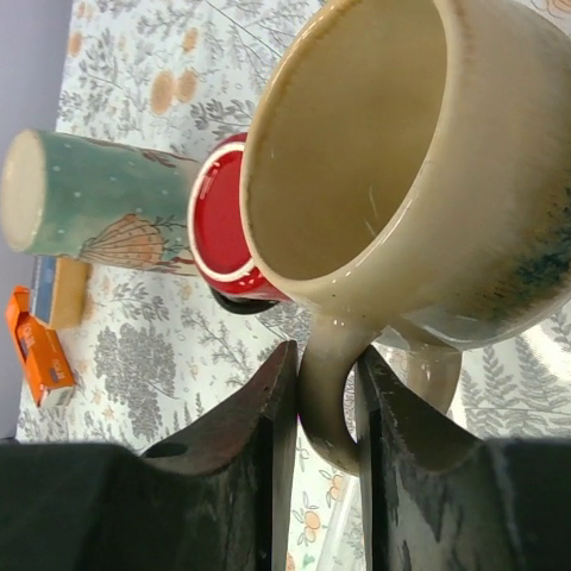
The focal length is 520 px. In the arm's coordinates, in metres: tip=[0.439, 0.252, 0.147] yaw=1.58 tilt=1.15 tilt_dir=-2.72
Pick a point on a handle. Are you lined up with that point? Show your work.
Handle: at (344, 336)
Where the gripper would land if lowered vertically: (510, 353)
Gap right in the image ≈ 0.019 m (measured in the arm's xy plane; from this camera angle, the point appears left of the landing spot)
Gap up in the image ≈ 0.004 m
Image right, in the arm's axes = (cos(yaw), sin(yaw)) = (cos(1.58), sin(1.58)) = (-0.009, 1.000)
Image up, in the arm's axes = (-sin(yaw), cos(yaw)) = (-1.000, -0.009)
Move = gap right × image right + gap up × image up = 0.019 × (-0.009, 1.000) + 0.004 × (-1.000, -0.009) = (-0.004, 0.019) m
New position = tip + move = (0.439, 0.252) + (-0.004, 0.019) = (0.435, 0.271) m
Distance to move = √((-0.004)² + 0.019²) = 0.019 m
Lined up (within 0.02 m)? 0.019 < 0.02, so yes
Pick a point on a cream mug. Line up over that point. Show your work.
Cream mug: at (431, 171)
Where the gripper would land if lowered vertically: (510, 353)
Gap right in the image ≈ 0.053 m (measured in the arm's xy plane; from this camera angle, the point appears left of the landing spot)
Gap up in the image ≈ 0.035 m
Image right, in the arm's axes = (cos(yaw), sin(yaw)) = (cos(1.58), sin(1.58)) = (-0.009, 1.000)
Image up, in the arm's axes = (-sin(yaw), cos(yaw)) = (-1.000, -0.009)
Move = gap right × image right + gap up × image up = 0.053 × (-0.009, 1.000) + 0.035 × (-1.000, -0.009) = (-0.035, 0.053) m
New position = tip + move = (0.439, 0.252) + (-0.035, 0.053) = (0.404, 0.305) m
Distance to move = √((-0.035)² + 0.053²) = 0.064 m
Lined up before the move (within 0.02 m)? 0.064 ≥ 0.02, so no
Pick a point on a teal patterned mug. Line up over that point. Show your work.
Teal patterned mug: at (92, 193)
Where the gripper would land if lowered vertically: (510, 353)
Gap right in the image ≈ -0.196 m
Gap up in the image ≈ 0.093 m
Image right, in the arm's axes = (cos(yaw), sin(yaw)) = (cos(1.58), sin(1.58)) = (-0.009, 1.000)
Image up, in the arm's axes = (-sin(yaw), cos(yaw)) = (-1.000, -0.009)
Move = gap right × image right + gap up × image up = -0.196 × (-0.009, 1.000) + 0.093 × (-1.000, -0.009) = (-0.091, -0.197) m
New position = tip + move = (0.439, 0.252) + (-0.091, -0.197) = (0.348, 0.055) m
Distance to move = √((-0.091)² + (-0.197)²) = 0.217 m
Lined up before the move (within 0.02 m)? 0.217 ≥ 0.02, so no
